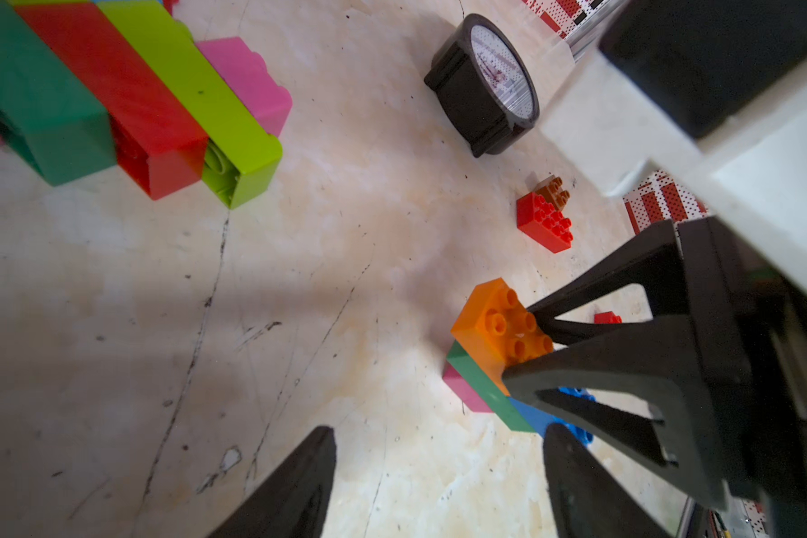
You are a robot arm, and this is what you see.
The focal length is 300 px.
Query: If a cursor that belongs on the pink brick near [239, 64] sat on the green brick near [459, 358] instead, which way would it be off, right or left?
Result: right
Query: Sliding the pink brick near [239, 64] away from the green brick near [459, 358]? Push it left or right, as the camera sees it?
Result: left
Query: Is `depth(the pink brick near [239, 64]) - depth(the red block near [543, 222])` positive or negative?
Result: negative
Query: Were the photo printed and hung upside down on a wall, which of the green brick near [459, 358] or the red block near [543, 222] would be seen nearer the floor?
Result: the red block
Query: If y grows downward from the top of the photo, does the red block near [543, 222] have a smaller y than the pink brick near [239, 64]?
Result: no
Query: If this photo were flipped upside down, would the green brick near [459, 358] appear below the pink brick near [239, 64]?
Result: no
